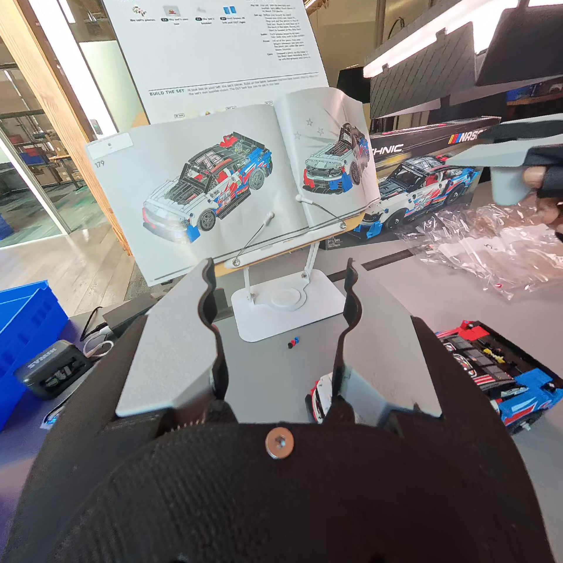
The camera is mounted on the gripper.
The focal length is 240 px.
**Is the lego box at (x=426, y=183) nearer to the camera than the white printed board at (x=219, y=54), or the other way round? Use a full sentence.**
When the white printed board at (x=219, y=54) and the lego box at (x=426, y=183) are compared by distance to the camera, the closer is the white printed board.

**Say the depth of the built lego car at (x=499, y=377). Measure in mm. Use a full sentence.**
Measured from the camera, the built lego car at (x=499, y=377) is 258 mm away.

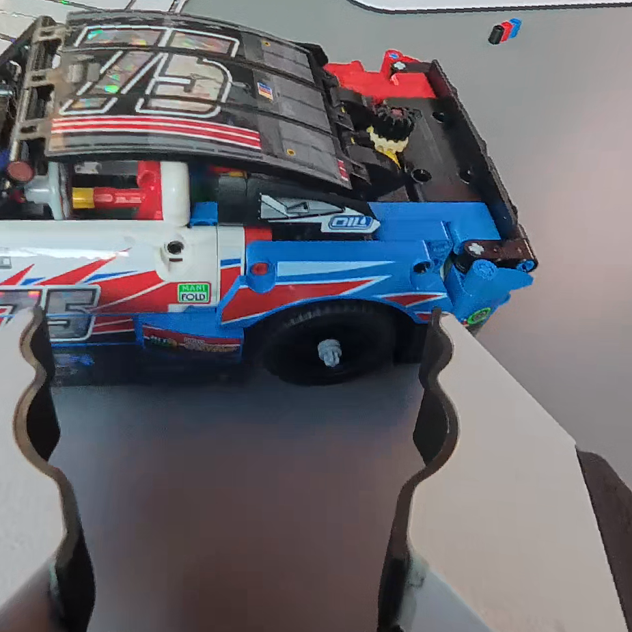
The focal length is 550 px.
**Is the spot at (x=170, y=131) nearer to the camera than the spot at (x=15, y=344), or the other way round? Use a full sentence.**
When the spot at (x=15, y=344) and the spot at (x=170, y=131) are compared by distance to the camera, the closer is the spot at (x=15, y=344).

**Say the depth of the spot at (x=423, y=441). Measure in mm. Use a full sentence.**
Measured from the camera, the spot at (x=423, y=441) is 112 mm away.

